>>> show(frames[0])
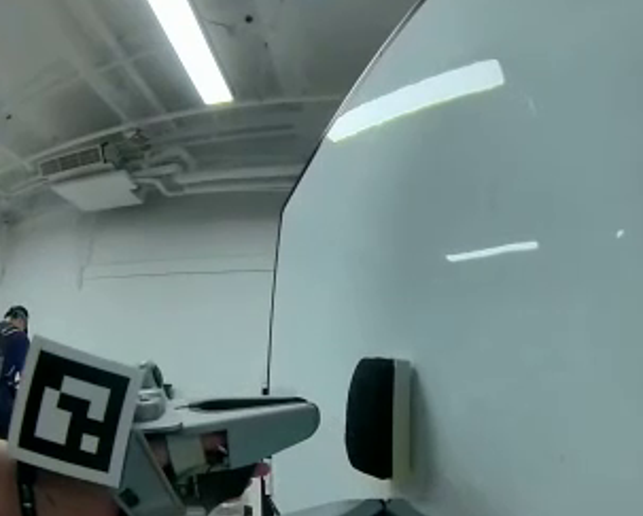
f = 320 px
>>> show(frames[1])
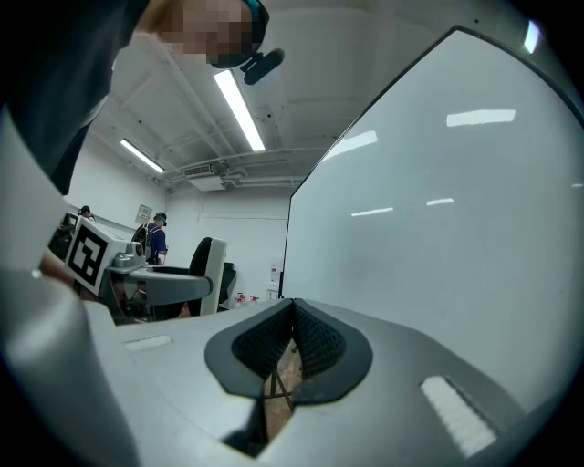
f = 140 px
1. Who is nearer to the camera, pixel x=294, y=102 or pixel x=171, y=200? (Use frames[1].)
Comparing pixel x=294, y=102 and pixel x=171, y=200, the smaller distance from the camera belongs to pixel x=294, y=102.
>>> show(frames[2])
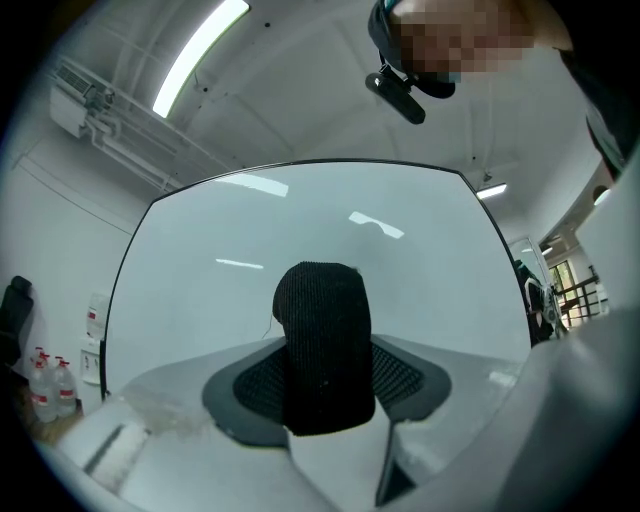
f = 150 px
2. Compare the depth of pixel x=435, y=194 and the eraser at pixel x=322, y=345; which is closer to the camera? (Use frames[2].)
Weighing pixel x=435, y=194 against the eraser at pixel x=322, y=345 for camera distance, the nearer is the eraser at pixel x=322, y=345.
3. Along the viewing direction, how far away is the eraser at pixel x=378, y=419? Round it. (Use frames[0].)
In camera coordinates, the eraser at pixel x=378, y=419 has a depth of 25 centimetres.
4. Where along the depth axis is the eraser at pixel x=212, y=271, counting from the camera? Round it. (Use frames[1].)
Measured from the camera, the eraser at pixel x=212, y=271 is 16 centimetres away.
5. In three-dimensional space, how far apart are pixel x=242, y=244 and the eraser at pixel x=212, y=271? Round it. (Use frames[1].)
A string stretched from pixel x=242, y=244 to the eraser at pixel x=212, y=271 would measure 297 centimetres.
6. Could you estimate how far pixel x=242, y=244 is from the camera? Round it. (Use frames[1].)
From the look of it, pixel x=242, y=244 is 294 centimetres from the camera.
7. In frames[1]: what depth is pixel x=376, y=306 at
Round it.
The distance between the lens and pixel x=376, y=306 is 25 centimetres.
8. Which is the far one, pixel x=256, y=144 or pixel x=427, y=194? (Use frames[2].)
Looking at pixel x=256, y=144 and pixel x=427, y=194, the one further back is pixel x=256, y=144.
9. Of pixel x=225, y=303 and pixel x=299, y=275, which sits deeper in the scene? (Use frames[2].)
Of pixel x=225, y=303 and pixel x=299, y=275, the camera is farther from pixel x=225, y=303.
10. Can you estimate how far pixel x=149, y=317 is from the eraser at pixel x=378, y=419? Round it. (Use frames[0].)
Straight-line distance, the eraser at pixel x=378, y=419 to pixel x=149, y=317: 326 centimetres.
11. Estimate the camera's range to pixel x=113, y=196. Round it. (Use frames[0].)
The distance between the camera and pixel x=113, y=196 comes out to 322 centimetres.
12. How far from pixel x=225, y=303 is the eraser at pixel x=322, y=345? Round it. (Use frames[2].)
The segment joining the eraser at pixel x=322, y=345 and pixel x=225, y=303 has a length of 23 centimetres.
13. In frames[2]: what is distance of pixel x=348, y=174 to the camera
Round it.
In camera coordinates, pixel x=348, y=174 has a depth of 34 centimetres.
